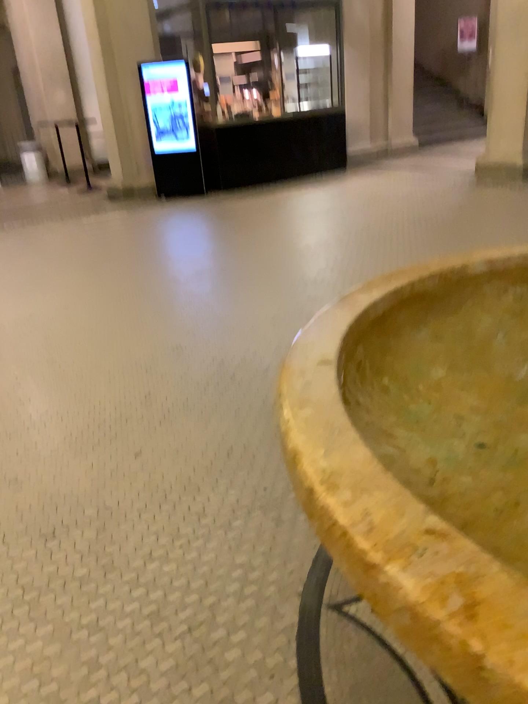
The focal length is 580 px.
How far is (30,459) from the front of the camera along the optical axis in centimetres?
248

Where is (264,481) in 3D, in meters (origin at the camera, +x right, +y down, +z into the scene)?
(0.00, 0.52, 2.21)

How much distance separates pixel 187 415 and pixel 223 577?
101 cm

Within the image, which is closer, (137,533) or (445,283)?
(445,283)

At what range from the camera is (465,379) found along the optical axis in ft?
4.58

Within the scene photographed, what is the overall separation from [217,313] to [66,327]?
1.02m

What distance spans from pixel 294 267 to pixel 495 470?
11.1ft

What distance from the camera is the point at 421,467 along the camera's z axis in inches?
46.7

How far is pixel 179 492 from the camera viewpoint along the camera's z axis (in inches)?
86.2

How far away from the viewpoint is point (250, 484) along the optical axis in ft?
7.22

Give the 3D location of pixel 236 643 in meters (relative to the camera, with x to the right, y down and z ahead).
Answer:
(-0.07, 0.80, 1.56)

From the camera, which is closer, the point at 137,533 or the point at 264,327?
the point at 137,533

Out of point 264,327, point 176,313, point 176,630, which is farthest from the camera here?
point 176,313

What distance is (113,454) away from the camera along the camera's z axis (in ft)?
8.08

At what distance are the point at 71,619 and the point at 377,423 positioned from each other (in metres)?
1.10

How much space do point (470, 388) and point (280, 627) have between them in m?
0.84

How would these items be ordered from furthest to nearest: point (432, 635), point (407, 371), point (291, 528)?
point (291, 528) > point (407, 371) > point (432, 635)

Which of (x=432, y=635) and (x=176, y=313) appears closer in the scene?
(x=432, y=635)

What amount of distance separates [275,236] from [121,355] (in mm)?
2089

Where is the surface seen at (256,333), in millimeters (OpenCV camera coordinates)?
(-42, -69, 3492)

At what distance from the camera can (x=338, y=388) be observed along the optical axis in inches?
53.5

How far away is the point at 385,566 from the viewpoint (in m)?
0.75

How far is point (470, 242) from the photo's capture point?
4.48 meters
